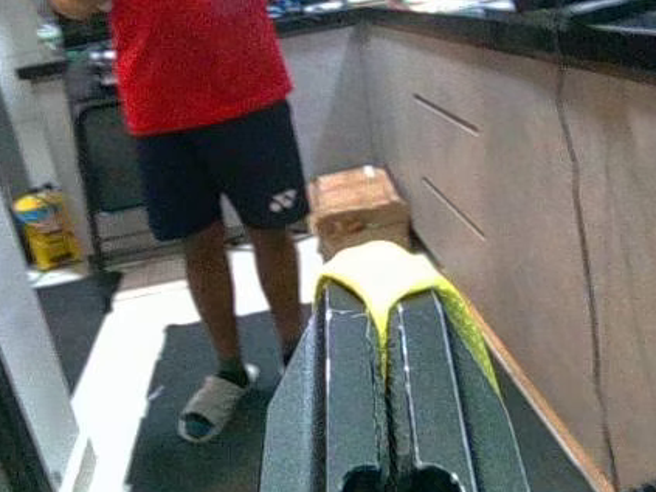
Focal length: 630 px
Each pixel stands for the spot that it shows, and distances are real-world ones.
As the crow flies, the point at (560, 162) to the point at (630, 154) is 190 mm.
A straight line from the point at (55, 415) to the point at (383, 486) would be 1300 mm long.
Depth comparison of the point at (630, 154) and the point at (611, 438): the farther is the point at (611, 438).
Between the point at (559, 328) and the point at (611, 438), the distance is 198 mm.
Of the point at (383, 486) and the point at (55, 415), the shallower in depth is the point at (383, 486).
